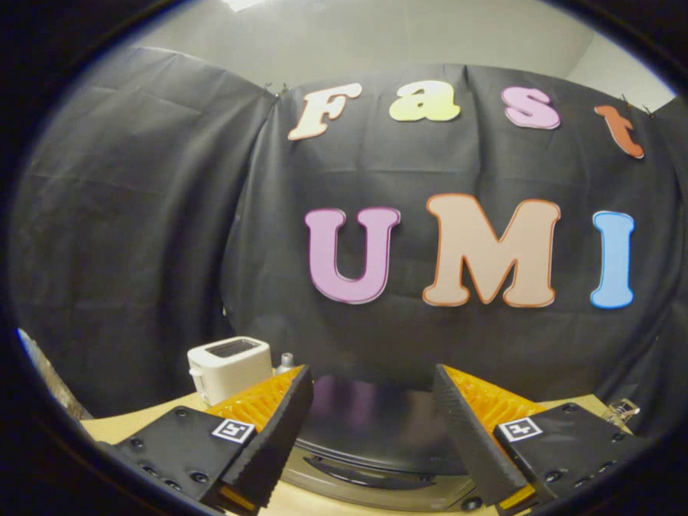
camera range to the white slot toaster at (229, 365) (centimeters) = 43.7
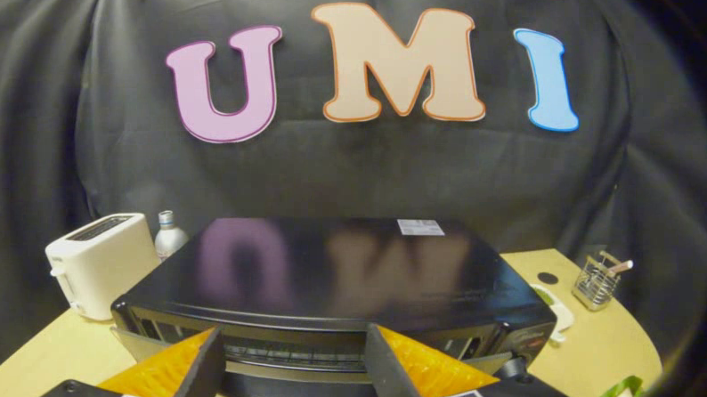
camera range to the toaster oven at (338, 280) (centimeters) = 21.1
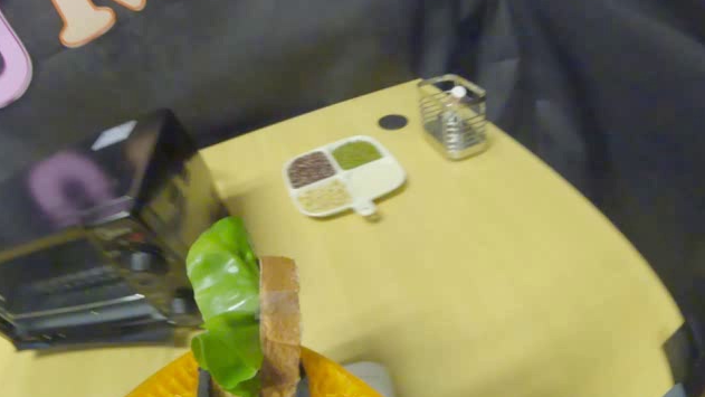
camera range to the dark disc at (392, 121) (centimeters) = 65.3
